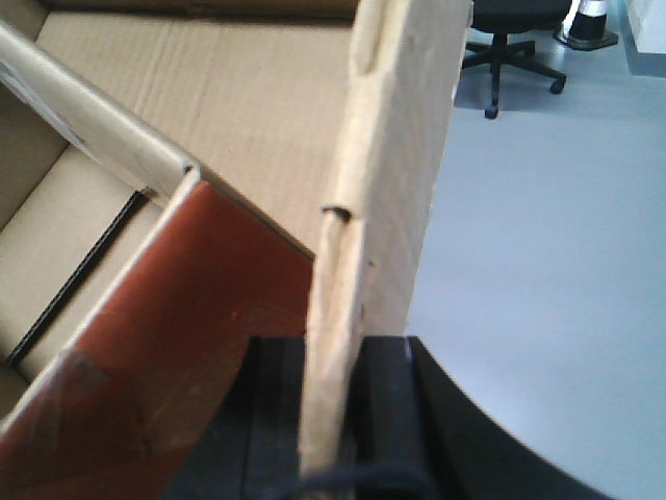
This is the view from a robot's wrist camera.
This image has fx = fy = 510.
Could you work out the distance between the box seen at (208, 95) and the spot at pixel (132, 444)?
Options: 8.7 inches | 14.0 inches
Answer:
8.7 inches
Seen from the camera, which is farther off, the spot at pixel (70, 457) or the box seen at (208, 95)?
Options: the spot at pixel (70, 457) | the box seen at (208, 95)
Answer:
the box seen at (208, 95)
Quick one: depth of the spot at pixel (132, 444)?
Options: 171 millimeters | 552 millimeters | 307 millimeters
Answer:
171 millimeters
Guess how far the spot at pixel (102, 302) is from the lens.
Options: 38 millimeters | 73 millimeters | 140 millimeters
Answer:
140 millimeters
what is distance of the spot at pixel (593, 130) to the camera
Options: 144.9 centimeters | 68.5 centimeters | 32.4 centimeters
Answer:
144.9 centimeters
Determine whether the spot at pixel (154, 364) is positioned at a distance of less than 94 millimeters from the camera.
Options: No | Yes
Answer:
No
